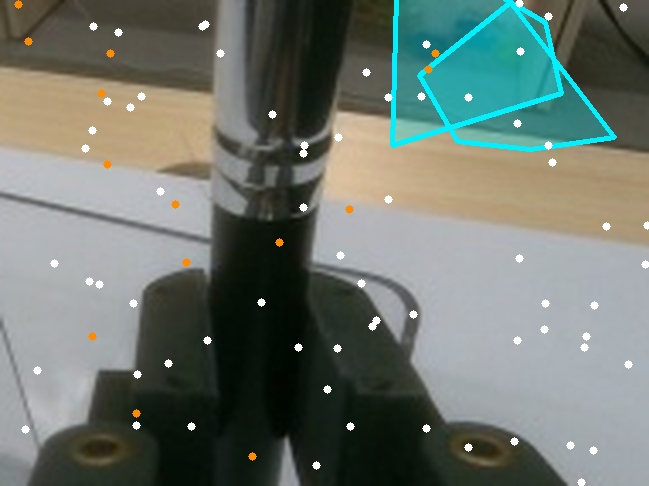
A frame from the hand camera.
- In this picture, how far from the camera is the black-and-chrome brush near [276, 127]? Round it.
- 0.06 metres
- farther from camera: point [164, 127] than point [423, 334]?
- Yes
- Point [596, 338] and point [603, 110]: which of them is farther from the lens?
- Point [603, 110]
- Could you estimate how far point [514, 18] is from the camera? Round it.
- 1.93 metres
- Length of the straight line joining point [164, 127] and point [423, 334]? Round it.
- 0.18 metres
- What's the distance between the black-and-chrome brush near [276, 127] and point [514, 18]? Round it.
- 1.99 metres
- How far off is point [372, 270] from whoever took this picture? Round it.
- 0.27 metres
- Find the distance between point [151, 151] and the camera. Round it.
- 0.35 metres
